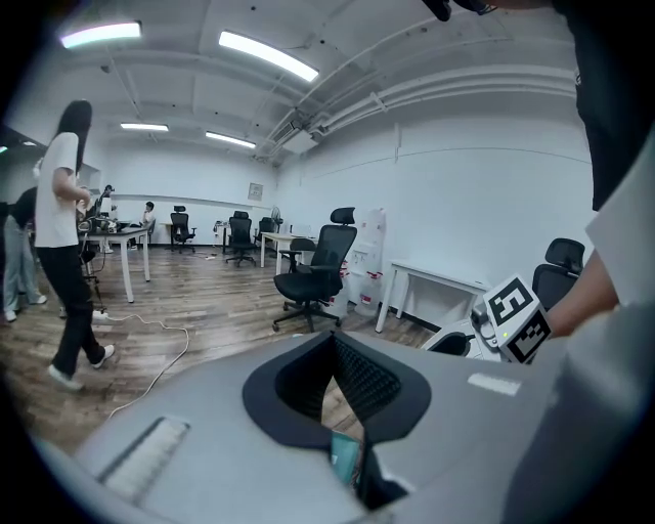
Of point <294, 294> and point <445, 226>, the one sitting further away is point <445, 226>.
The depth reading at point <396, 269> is 1.30 m.
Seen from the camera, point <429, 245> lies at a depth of 1.54 m.
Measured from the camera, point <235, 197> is 4.05 m away.
